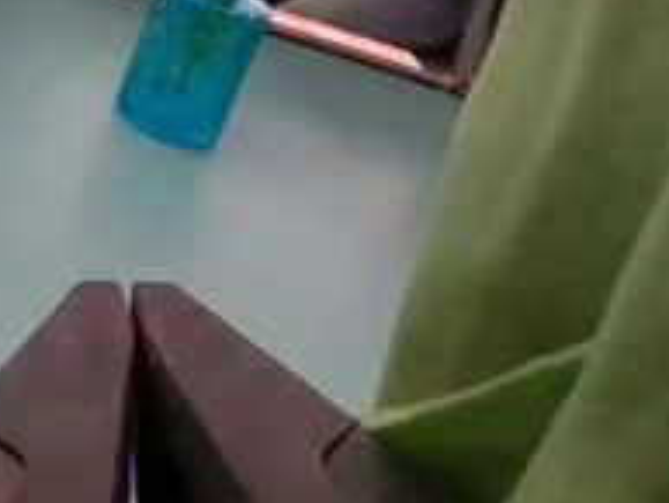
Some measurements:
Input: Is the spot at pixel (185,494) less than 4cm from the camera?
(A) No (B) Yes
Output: A
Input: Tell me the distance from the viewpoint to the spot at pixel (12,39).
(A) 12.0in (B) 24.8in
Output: B
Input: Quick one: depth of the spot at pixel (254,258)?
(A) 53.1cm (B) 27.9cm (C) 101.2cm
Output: A
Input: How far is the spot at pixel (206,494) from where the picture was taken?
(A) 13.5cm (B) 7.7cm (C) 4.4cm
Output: B
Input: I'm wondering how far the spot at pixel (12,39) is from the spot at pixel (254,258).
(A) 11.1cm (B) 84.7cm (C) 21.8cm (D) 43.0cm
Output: C
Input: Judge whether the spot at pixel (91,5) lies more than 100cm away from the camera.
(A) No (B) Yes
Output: A
